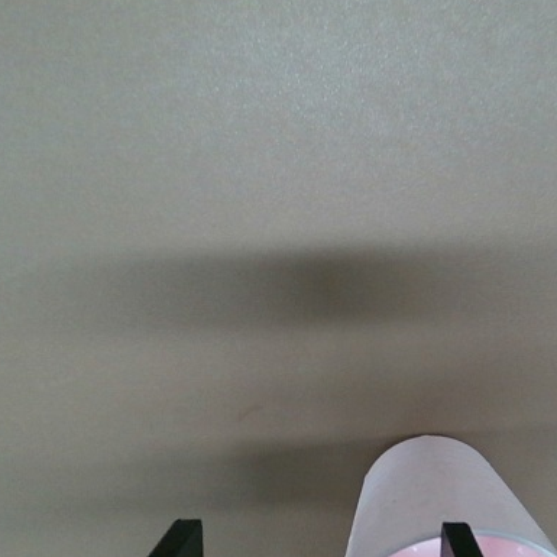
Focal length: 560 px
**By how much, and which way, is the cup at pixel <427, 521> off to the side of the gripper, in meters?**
right 0.031

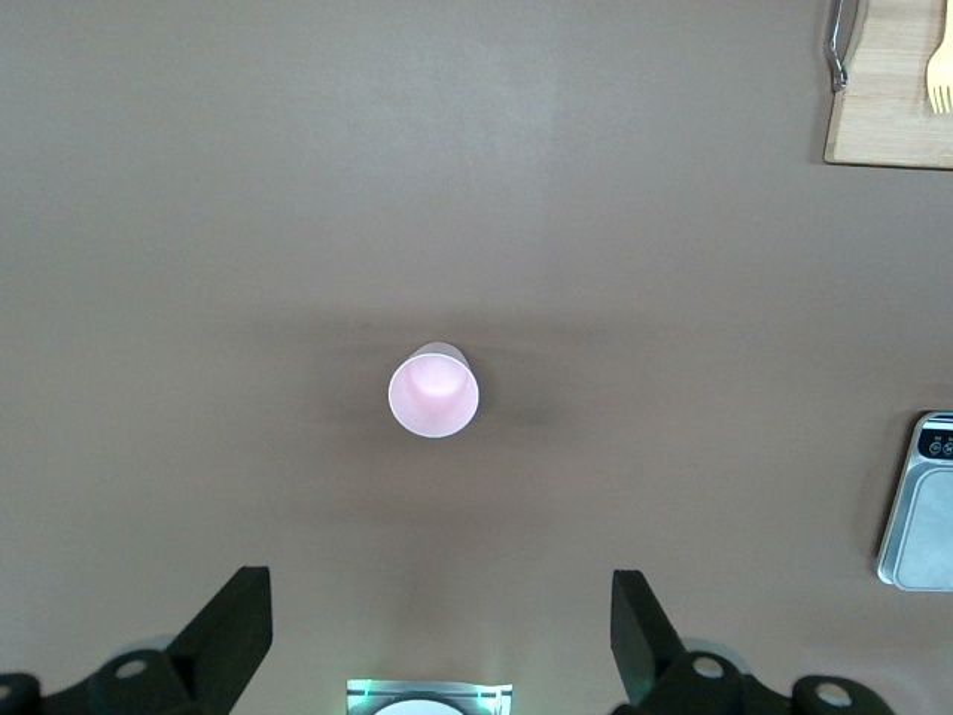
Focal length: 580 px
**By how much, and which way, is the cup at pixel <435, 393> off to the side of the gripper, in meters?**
left 0.034

